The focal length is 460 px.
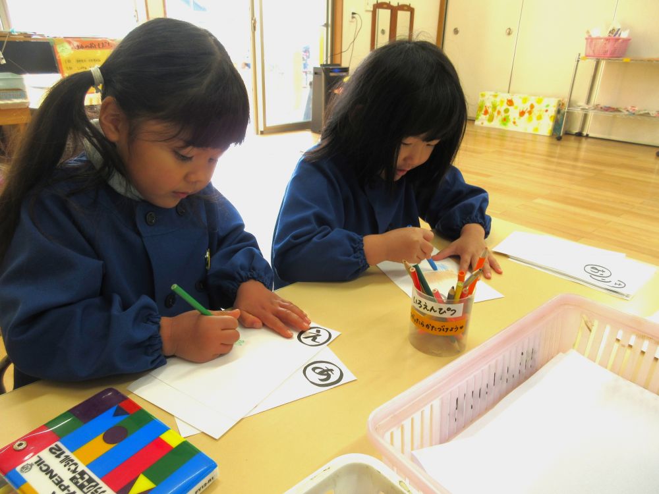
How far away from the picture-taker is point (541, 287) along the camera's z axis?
0.81m

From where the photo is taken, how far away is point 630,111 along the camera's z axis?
407cm

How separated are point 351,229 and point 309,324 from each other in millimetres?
402

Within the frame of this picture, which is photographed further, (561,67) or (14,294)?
(561,67)

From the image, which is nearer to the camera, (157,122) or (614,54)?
(157,122)

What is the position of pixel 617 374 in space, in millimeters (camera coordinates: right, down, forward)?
(376, 166, 604)

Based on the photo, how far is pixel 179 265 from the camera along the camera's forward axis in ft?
2.53

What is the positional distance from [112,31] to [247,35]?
1.15 metres

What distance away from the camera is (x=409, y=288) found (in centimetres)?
79

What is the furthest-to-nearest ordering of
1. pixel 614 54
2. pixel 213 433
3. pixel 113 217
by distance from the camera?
pixel 614 54, pixel 113 217, pixel 213 433

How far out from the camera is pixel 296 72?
4.76m

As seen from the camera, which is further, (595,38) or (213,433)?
(595,38)

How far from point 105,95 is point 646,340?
75 cm

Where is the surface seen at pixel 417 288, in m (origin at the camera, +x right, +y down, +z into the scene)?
(0.12, 0.05, 0.61)

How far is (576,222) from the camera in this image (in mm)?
2297

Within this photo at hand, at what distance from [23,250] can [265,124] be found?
13.7ft

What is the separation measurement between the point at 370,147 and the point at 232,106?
339 millimetres

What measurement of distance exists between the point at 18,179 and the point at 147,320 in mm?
255

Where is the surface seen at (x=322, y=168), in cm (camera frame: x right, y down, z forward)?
(-1, -16, 96)

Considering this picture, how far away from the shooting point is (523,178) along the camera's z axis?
306cm

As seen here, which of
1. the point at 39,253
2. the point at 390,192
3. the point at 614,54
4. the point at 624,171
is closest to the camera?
the point at 39,253

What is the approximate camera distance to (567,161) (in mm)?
3553

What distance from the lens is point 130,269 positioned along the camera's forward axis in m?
0.71
